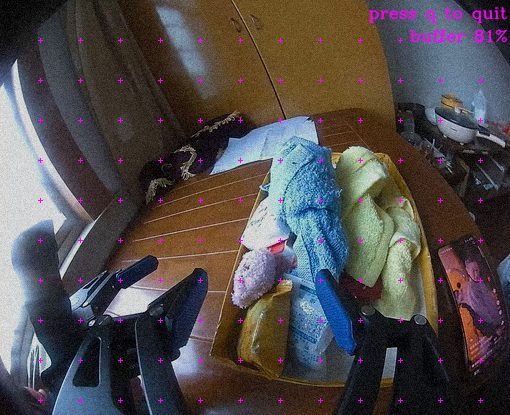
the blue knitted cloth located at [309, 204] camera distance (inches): 6
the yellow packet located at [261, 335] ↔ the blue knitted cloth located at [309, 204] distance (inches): 4
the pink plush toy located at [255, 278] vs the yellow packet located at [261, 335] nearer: yellow packet
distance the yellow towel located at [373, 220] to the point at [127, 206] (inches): 26
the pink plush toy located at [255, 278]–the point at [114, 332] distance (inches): 5
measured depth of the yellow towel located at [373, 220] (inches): 6
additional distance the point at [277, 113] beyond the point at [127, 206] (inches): 4
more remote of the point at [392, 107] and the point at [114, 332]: point at [392, 107]
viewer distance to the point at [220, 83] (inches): 22
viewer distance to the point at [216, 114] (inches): 26
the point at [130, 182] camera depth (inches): 21
